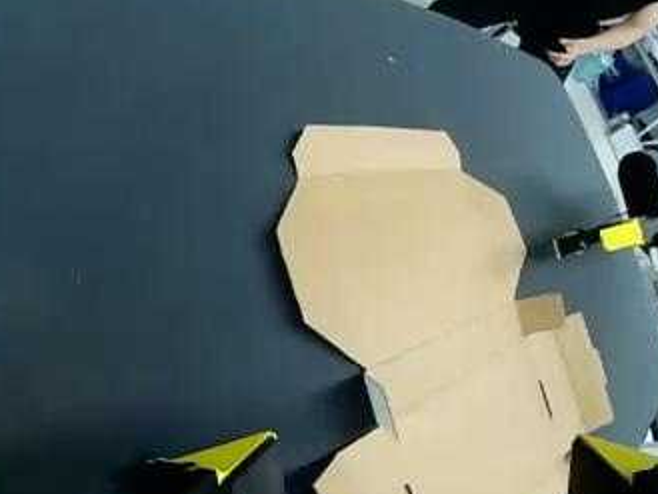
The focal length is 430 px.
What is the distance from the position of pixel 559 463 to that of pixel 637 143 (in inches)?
155.04

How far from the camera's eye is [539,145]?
0.528m

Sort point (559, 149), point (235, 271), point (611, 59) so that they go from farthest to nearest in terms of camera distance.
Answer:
1. point (611, 59)
2. point (559, 149)
3. point (235, 271)

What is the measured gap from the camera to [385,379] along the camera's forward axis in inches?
10.73

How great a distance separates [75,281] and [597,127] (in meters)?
4.021

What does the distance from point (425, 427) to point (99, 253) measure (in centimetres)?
24.2

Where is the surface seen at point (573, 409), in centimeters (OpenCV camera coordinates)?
(25.4, 17.2, 36.9)

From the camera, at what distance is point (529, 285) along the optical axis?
1.317 ft

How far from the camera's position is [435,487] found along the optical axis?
10.26 inches

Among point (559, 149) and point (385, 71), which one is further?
point (559, 149)

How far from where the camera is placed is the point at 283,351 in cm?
24.8

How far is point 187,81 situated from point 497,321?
1.063ft

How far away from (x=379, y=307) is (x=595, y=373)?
27.0 centimetres

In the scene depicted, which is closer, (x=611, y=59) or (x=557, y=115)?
(x=557, y=115)

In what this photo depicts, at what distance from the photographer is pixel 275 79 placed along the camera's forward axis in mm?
318

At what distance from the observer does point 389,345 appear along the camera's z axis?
285 millimetres

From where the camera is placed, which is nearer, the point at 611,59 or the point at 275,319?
the point at 275,319

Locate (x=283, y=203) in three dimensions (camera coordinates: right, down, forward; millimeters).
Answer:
(-32, -30, 284)

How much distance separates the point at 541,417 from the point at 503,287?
0.134m

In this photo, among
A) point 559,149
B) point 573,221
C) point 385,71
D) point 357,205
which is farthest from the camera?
point 559,149

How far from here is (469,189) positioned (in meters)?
0.395

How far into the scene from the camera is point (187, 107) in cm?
27.0

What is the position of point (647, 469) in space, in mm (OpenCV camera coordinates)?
(62, 44, 58)
